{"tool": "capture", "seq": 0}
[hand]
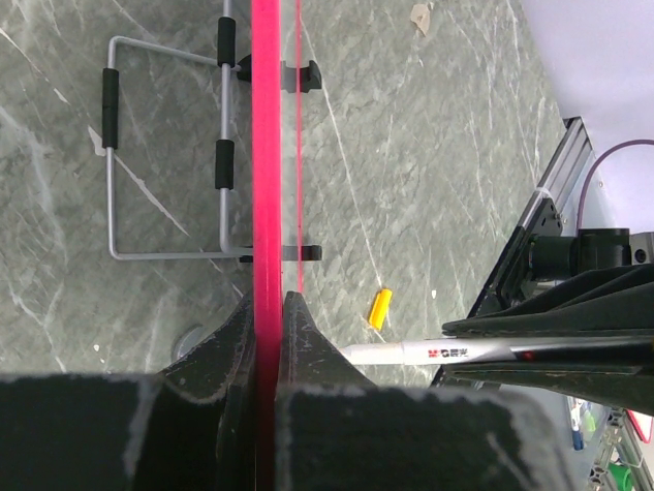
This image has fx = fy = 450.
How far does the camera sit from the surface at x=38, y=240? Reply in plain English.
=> Roughly 26.7 cm.
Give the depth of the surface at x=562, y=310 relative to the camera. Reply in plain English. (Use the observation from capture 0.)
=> Estimated at 16.3 cm.
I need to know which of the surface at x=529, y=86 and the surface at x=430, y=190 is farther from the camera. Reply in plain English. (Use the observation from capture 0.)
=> The surface at x=529, y=86 is further away.
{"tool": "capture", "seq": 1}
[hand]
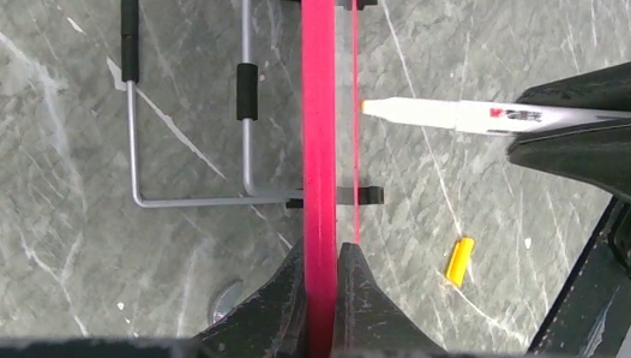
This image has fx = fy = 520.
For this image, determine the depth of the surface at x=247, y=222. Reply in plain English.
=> Around 35.8 cm.
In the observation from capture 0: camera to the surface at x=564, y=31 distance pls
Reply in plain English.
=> Looks like 70.3 cm.
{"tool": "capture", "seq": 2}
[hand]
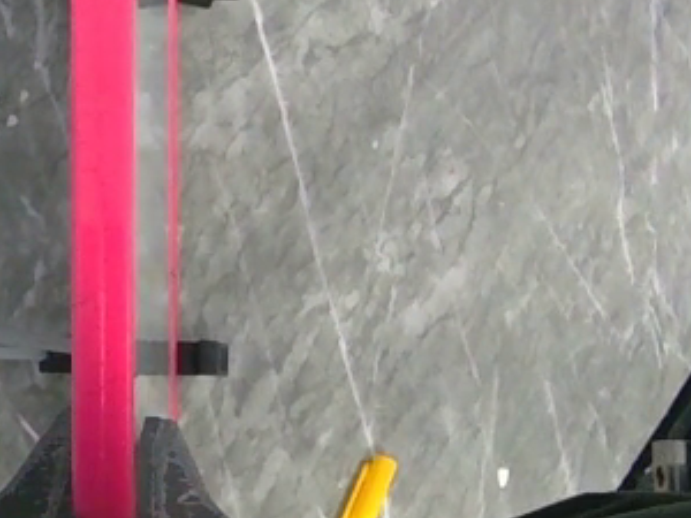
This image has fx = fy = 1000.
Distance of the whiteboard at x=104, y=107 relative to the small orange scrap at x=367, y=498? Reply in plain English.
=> Around 37.3 cm.
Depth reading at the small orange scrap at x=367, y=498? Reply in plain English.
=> About 45.1 cm from the camera.
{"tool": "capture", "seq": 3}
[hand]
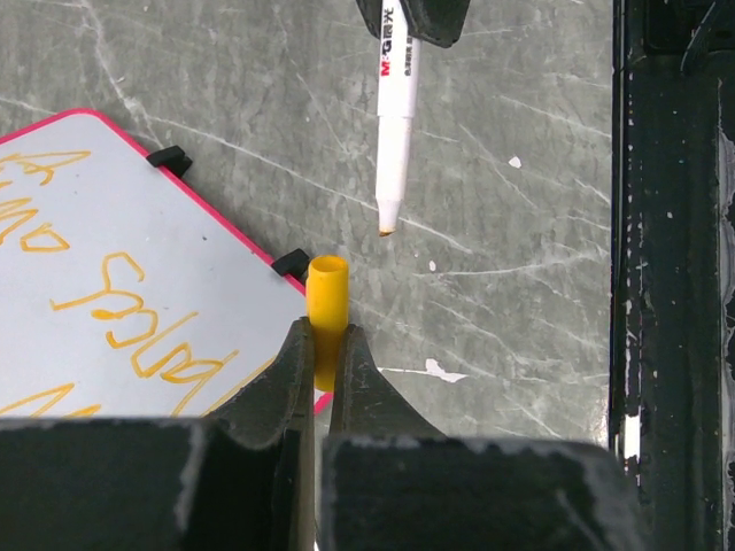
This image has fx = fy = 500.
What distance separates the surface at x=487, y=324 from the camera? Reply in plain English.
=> Somewhere near 38.6 cm.
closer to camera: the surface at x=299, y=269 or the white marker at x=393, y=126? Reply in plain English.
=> It's the white marker at x=393, y=126.
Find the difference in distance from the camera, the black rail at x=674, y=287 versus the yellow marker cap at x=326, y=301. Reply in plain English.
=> Close to 23.2 cm.
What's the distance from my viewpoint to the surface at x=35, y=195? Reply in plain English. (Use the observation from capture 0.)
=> 26.6 cm from the camera.
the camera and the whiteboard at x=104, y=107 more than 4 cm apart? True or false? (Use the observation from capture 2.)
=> true
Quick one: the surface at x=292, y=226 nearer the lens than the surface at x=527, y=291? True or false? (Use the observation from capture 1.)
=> true
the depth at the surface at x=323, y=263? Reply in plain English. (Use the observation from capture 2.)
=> Around 44.9 cm.
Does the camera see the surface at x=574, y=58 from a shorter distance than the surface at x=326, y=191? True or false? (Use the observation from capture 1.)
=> false
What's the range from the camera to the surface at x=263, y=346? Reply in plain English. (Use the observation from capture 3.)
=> The camera is 35.5 cm from the surface at x=263, y=346.
